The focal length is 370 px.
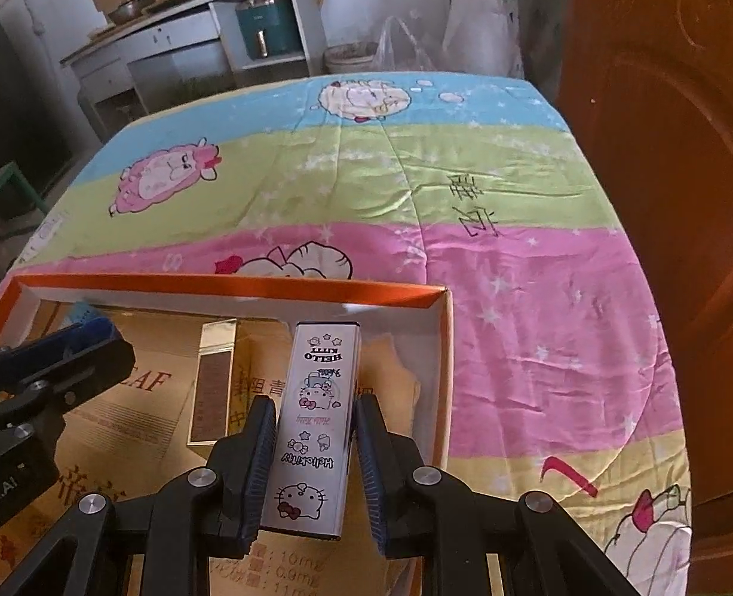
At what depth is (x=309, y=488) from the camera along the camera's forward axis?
0.097 metres

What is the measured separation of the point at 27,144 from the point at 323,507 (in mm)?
2769

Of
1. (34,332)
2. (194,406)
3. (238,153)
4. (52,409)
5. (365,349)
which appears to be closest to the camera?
(52,409)

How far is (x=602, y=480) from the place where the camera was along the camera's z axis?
0.390 ft

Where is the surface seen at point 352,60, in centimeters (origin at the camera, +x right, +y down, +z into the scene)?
(-2.6, -101.7, 135.0)

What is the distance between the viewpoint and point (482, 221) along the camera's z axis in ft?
0.680

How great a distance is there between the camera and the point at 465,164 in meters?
0.242

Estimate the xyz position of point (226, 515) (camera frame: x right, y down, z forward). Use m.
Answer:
(-0.028, 0.046, 0.064)

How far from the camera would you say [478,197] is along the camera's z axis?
0.724ft

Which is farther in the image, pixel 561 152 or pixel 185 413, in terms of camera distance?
pixel 561 152

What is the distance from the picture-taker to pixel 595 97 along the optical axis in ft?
1.737

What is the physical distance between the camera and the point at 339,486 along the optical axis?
3.85 inches

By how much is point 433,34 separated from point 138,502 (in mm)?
1501

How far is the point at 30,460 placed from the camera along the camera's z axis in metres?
0.057

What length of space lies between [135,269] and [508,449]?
0.790 feet

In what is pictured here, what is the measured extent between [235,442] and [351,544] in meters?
0.064

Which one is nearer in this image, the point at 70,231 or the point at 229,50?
the point at 70,231

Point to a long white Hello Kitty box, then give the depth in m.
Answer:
(319, 428), 0.110 m
